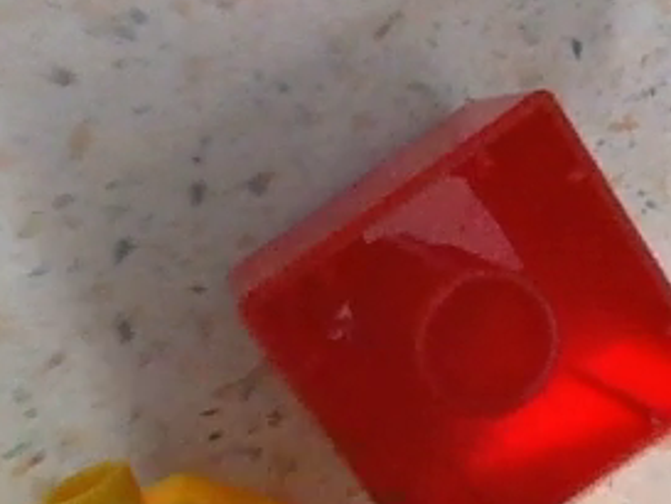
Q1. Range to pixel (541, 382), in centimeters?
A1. 8.5 centimeters from the camera.

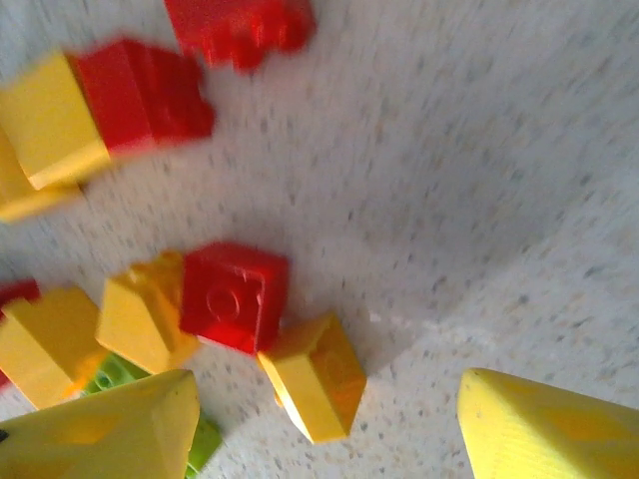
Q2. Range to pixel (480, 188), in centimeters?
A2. 12.1 centimeters from the camera.

